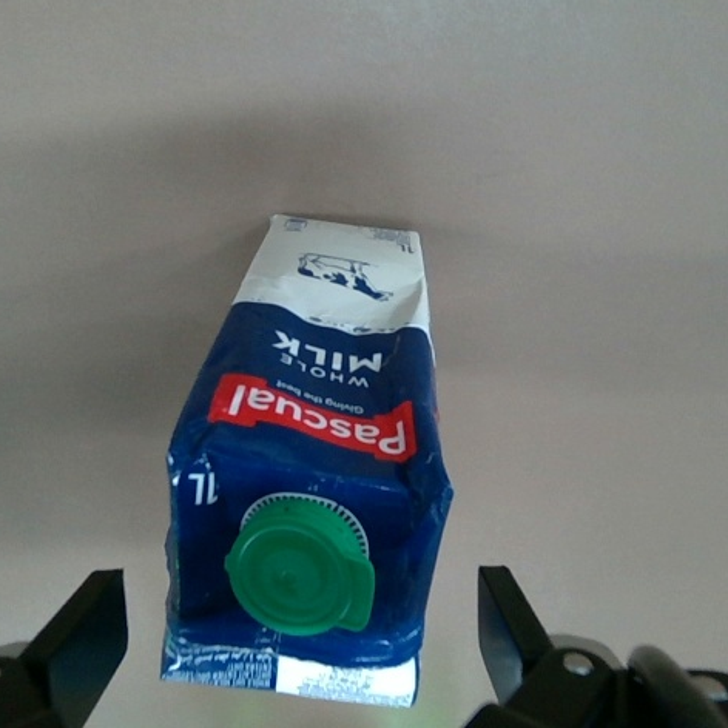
Q1. How far would I have to move to get from the dark blue milk carton at pixel (312, 489) to the green cap at pixel (301, 574) in a straight line? Round it.
A1. 0.02 m

Q2. With the gripper opened to 0.01 m, will the green cap at pixel (301, 574) fit between the fingers?
a: Yes
b: No
A2. b

Q3. Give your best guess for how wide the dark blue milk carton at pixel (312, 489) is.
a: 0.05 m
b: 0.07 m
A3. b

